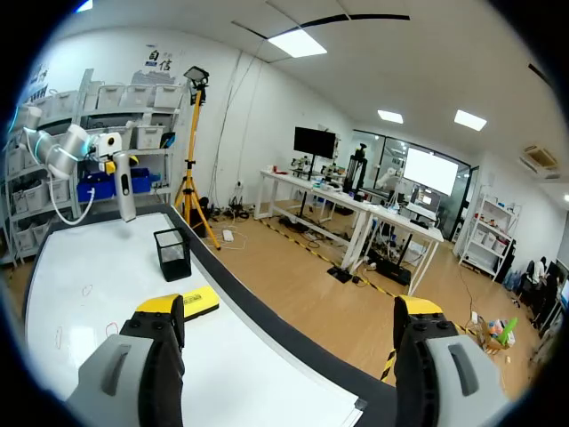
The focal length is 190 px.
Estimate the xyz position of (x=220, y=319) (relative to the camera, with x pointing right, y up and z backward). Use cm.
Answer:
(-13.2, -19.5, -30.3)

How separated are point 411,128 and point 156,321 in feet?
18.36

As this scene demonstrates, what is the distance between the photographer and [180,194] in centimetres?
201.1

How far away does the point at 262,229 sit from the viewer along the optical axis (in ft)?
8.27

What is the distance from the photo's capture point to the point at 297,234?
259.7 cm

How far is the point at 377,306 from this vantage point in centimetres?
144.5

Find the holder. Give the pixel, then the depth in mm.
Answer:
[172, 253], 343 mm

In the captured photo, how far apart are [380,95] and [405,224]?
282.9 cm

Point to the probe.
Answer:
(126, 184)

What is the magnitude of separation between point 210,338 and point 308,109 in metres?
4.16

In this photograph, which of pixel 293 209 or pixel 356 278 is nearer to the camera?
pixel 356 278

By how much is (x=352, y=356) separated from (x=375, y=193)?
2550 mm

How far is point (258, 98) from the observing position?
8.533ft

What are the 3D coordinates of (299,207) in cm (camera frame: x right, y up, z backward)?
(20.5, 20.2, -383.6)

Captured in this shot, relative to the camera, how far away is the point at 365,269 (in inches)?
80.61

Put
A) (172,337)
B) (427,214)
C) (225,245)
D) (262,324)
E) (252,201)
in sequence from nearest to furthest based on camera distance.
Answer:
(172,337), (262,324), (427,214), (225,245), (252,201)

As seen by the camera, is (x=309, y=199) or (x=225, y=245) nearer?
(x=225, y=245)

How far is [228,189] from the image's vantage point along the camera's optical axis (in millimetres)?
2873

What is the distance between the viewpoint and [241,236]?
88.37 inches
